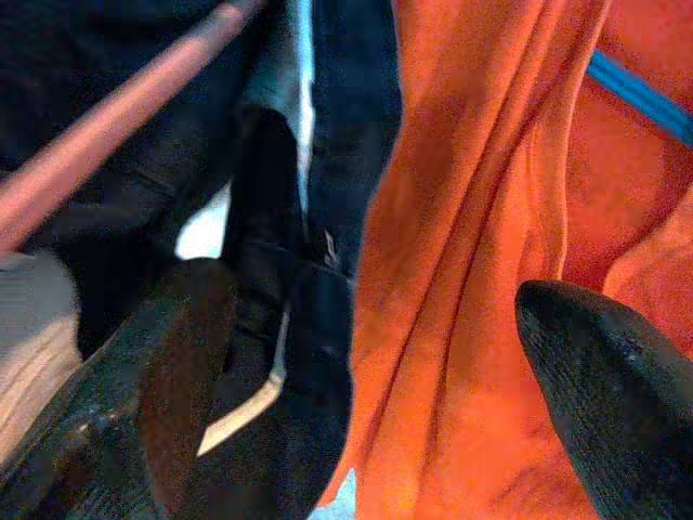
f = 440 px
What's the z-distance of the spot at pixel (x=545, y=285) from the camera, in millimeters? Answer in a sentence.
Measured from the camera, the spot at pixel (x=545, y=285) is 90 millimeters away.
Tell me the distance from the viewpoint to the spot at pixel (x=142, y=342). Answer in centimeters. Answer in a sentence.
Along the camera's viewing axis, the spot at pixel (x=142, y=342) is 6.2 centimeters out.
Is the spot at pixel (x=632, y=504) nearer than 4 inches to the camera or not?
Yes
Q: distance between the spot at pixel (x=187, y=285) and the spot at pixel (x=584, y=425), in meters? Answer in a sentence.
The straight-line distance between the spot at pixel (x=187, y=285) and the spot at pixel (x=584, y=425) is 0.072 meters.
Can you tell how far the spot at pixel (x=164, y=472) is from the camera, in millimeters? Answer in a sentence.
Relative to the camera, the spot at pixel (x=164, y=472) sits at a depth of 65 millimeters.
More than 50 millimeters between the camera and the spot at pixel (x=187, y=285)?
Yes
